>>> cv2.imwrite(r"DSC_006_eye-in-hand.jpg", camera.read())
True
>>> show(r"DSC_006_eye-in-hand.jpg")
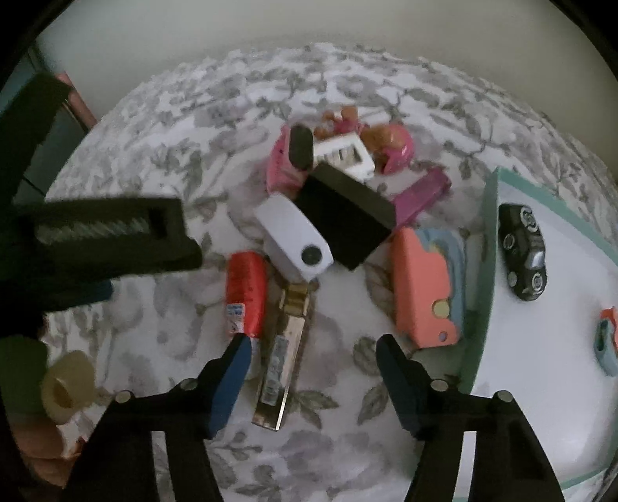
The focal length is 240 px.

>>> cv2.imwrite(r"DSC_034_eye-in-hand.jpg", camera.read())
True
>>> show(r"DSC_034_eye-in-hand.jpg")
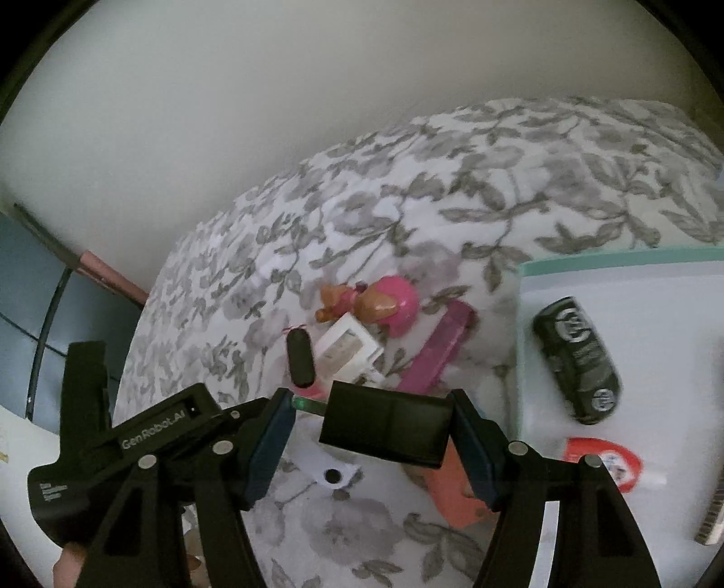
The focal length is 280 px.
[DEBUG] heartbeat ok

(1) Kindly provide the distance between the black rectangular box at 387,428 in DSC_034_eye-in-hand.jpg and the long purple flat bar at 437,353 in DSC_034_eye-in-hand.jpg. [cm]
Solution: Around 8.4 centimeters
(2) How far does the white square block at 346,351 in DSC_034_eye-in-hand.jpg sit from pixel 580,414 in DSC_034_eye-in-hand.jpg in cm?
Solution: Around 14.6 centimeters
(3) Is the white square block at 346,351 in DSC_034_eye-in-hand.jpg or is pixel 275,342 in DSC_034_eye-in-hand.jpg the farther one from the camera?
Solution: Pixel 275,342 in DSC_034_eye-in-hand.jpg
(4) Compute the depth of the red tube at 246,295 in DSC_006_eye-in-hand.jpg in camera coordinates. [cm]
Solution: Around 12.9 centimeters
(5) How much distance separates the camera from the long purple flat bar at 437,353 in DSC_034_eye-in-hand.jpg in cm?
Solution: Around 16.8 centimeters
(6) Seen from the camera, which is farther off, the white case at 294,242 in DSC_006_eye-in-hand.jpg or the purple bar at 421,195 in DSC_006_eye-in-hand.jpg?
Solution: The purple bar
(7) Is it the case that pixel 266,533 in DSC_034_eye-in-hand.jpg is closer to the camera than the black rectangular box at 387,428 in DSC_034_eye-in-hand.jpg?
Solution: No
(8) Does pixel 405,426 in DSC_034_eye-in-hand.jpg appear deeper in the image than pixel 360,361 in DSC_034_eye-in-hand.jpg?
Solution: No
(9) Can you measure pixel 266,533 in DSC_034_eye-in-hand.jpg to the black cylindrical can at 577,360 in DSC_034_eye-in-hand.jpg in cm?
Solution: Around 25.2 centimeters
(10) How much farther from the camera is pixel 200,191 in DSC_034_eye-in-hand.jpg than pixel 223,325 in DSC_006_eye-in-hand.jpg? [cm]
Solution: 39.6 centimeters
